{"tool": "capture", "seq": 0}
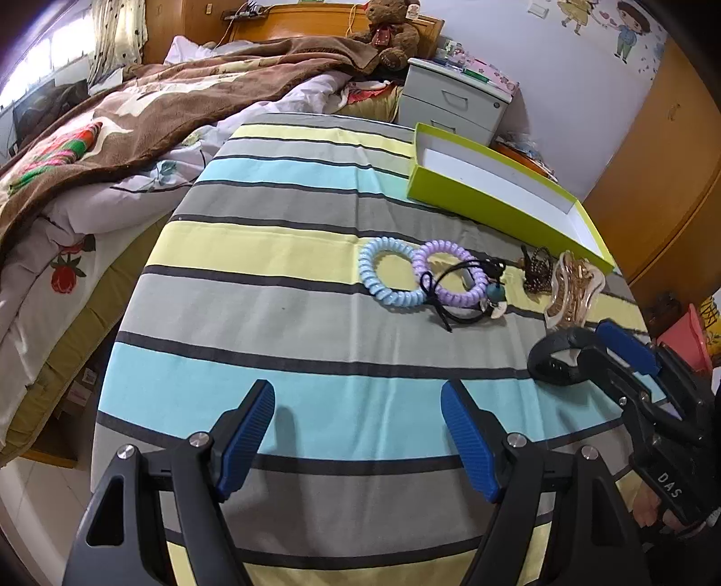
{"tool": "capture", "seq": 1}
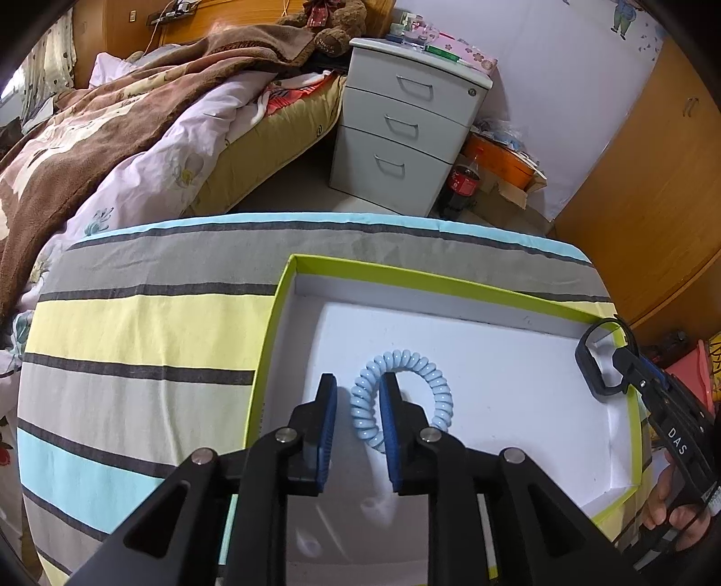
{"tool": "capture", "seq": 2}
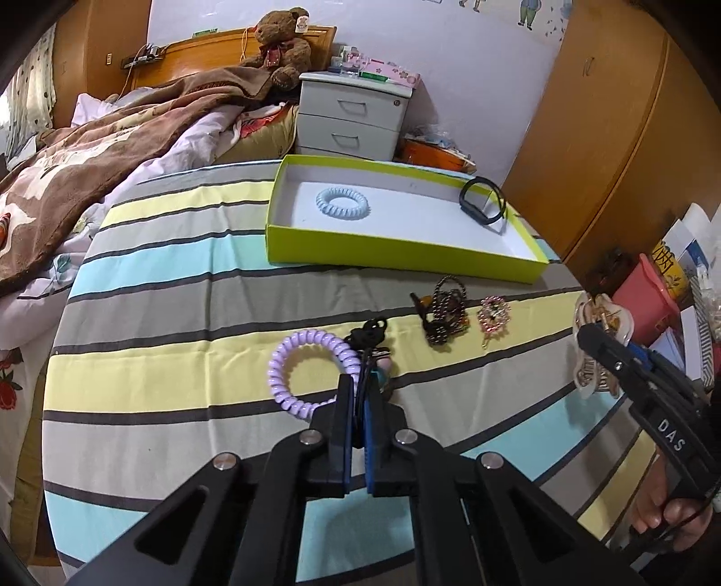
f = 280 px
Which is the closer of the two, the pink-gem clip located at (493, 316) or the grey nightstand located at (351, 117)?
the pink-gem clip
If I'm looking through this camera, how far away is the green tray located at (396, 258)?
Looks like 0.221 meters.
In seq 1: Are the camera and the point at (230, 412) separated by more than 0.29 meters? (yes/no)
no
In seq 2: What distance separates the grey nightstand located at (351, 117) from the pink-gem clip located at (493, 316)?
Estimated: 0.935 meters.
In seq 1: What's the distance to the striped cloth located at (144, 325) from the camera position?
It's about 0.127 meters away.
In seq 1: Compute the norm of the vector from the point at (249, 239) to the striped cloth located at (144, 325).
roughly 0.088 meters
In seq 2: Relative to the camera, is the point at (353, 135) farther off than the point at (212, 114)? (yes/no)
yes
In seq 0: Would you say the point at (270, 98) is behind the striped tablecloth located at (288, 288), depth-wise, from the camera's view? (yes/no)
yes
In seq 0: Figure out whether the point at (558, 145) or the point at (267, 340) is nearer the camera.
The nearer one is the point at (267, 340).
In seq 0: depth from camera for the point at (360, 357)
Depth: 0.149 meters.
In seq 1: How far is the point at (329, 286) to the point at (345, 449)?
They're about 0.085 meters apart.
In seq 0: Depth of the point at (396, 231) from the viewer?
Maybe 0.208 meters.
